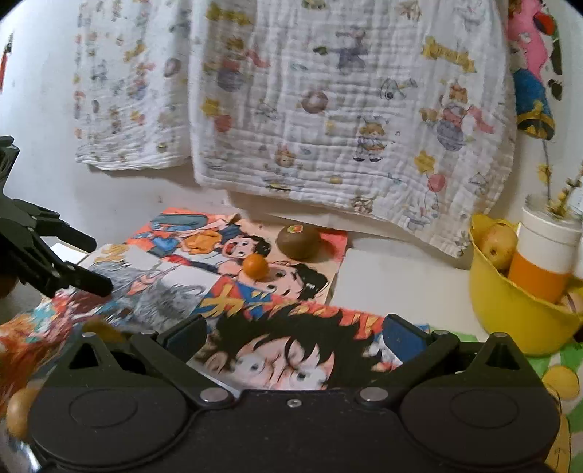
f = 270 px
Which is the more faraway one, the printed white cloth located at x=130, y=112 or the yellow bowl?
printed white cloth
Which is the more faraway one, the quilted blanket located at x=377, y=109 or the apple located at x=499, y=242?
quilted blanket
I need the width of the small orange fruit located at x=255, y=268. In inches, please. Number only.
1.4
